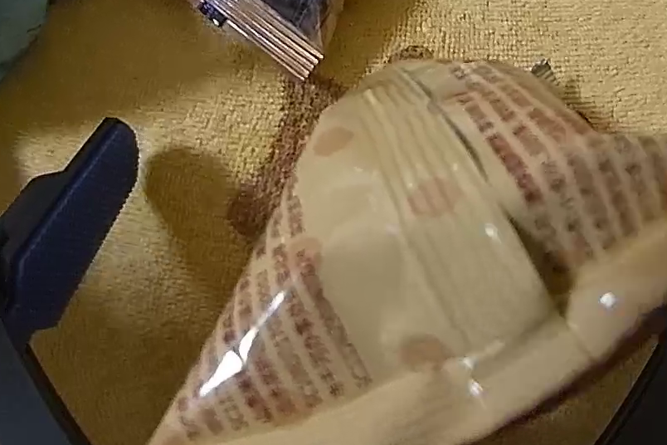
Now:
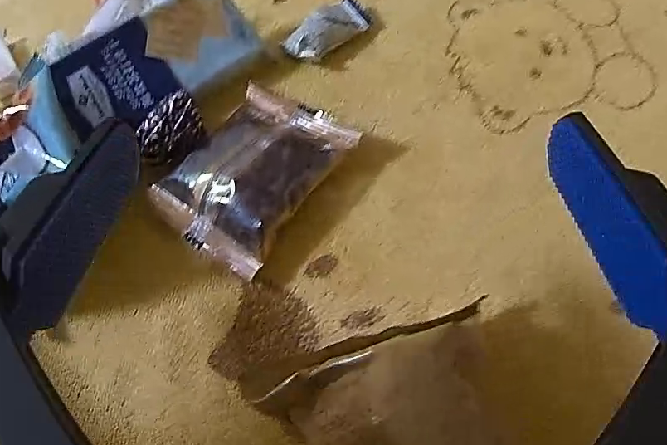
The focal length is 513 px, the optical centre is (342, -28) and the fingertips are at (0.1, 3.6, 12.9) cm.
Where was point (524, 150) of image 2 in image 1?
out of view
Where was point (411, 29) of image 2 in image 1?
out of view
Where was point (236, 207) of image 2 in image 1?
out of view
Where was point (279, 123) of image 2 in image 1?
out of view
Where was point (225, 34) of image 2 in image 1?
out of view
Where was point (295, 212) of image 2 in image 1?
out of view
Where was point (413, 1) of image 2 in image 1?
out of view
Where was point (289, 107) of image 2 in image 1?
out of view
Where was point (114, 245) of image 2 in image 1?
[92, 29]
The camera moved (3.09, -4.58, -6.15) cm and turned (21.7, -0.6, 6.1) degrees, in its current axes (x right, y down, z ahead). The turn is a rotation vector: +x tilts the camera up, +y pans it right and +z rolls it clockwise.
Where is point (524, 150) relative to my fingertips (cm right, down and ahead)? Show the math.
Match in image 1: out of view, so can't triangulate
Estimated depth ≈ 20.5 cm
Right of the camera ≈ 8.0 cm
Down from the camera ≈ 7.8 cm
Offset = (right, down, depth) - fingertips = (8.0, 7.8, 20.5) - (0.1, 3.6, 12.9) = (7.9, 4.2, 7.6) cm
Is that point where the fingertips would close? no
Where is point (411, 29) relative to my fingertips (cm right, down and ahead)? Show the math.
Match in image 1: out of view, so can't triangulate
Estimated depth ≈ 28.5 cm
Right of the camera = (x - centre x) · depth / focal length = (411 - 342) · 28.5 / 513 = 3.8 cm
Down from the camera = (y - centre y) · depth / focal length = (29 - (-28)) · 28.5 / 513 = 3.2 cm
Offset = (right, down, depth) - fingertips = (3.8, 3.2, 28.5) - (0.1, 3.6, 12.9) = (3.7, -0.4, 15.6) cm
Is that point where the fingertips would close? no
